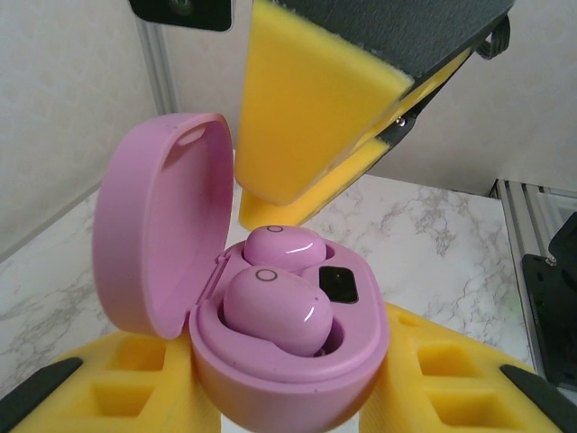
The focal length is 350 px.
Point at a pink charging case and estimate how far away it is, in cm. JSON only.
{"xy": [165, 270], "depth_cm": 7.4}
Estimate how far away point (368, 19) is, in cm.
6.6
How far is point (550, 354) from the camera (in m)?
0.393
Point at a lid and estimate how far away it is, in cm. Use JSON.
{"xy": [165, 198], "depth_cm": 7.2}
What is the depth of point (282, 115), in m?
0.072
